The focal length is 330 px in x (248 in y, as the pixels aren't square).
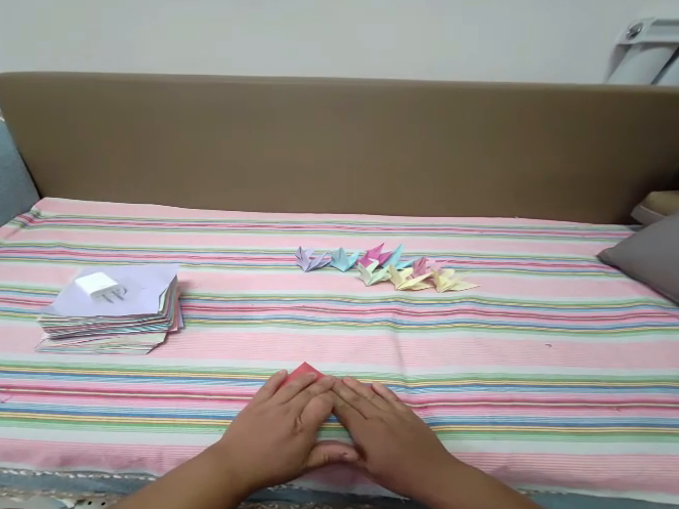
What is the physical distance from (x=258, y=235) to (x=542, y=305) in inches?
20.87

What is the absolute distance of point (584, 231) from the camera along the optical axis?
2.938 ft

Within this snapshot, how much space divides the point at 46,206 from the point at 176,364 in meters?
0.722

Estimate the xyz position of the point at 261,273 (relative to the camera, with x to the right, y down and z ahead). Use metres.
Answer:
(-0.141, 0.046, 0.568)

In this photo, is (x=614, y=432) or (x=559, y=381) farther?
(x=559, y=381)

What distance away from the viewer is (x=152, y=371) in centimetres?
34.0

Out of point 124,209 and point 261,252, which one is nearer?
point 261,252

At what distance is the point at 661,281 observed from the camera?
64.7 centimetres

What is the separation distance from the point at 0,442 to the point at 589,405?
0.629m

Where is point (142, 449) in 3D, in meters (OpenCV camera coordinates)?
(-0.195, 0.257, 0.273)

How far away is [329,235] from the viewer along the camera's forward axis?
73.0 cm

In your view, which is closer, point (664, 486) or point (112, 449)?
point (112, 449)

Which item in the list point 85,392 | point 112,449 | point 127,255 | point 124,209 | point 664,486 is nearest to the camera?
point 112,449

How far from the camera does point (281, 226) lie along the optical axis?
0.733m

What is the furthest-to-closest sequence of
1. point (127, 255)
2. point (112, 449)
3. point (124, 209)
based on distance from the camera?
point (124, 209) > point (127, 255) > point (112, 449)

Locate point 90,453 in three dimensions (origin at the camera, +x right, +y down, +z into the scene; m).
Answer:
(-0.248, 0.264, 0.267)

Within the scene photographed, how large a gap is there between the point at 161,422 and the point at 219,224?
530 mm

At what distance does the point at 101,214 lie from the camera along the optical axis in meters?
0.691

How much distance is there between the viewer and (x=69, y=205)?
72.6cm

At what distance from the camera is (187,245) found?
0.630 m

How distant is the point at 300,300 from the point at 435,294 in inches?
8.68

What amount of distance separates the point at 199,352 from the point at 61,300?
195 millimetres

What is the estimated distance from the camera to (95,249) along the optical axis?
22.79 inches
